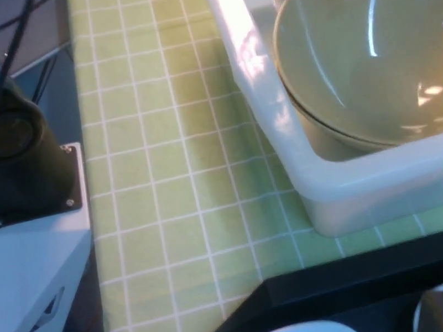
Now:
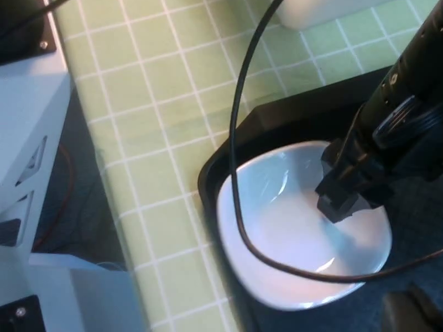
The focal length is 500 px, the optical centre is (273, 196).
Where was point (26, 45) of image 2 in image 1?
[52, 201]
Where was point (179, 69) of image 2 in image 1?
[196, 230]
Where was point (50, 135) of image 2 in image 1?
[68, 286]
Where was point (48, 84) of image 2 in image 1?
[69, 239]
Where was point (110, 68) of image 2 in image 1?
[130, 227]
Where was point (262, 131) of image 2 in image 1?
[271, 308]
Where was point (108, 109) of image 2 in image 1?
[122, 269]
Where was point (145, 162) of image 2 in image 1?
[151, 329]
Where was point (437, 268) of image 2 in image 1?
out of view
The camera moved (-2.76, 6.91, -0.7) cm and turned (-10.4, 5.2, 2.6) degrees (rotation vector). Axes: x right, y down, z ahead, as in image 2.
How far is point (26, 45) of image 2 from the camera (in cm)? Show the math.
Same point in image 1: (52, 201)
Lens distortion: small
With the camera's turn undone = (52, 201) rotated by (10.4, -5.2, -2.6) degrees = (-10, 119)
Disparity in y = 119 - 45 = 74 px
Pixels from centre = 119 - 196 = -77 px
Depth = (focal length × move down - pixels from centre × move ahead) / disparity = (500 × 6.91 - (-77) × (-0.7)) / 74 = (3455 - 53.9) / 74 = 3401.1 / 74 = 46.0 cm
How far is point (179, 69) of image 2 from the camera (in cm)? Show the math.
Same point in image 1: (196, 230)
Lens distortion: small
With the camera's turn undone = (196, 230) rotated by (10.4, -5.2, -2.6) degrees = (148, 143)
Disparity in y = 143 - 69 = 74 px
Pixels from centre = 143 - 196 = -53 px
Depth = (focal length × move down - pixels from centre × move ahead) / disparity = (500 × 6.91 - (-53) × (-0.7)) / 74 = (3455 - 37.1) / 74 = 3417.9 / 74 = 46.2 cm
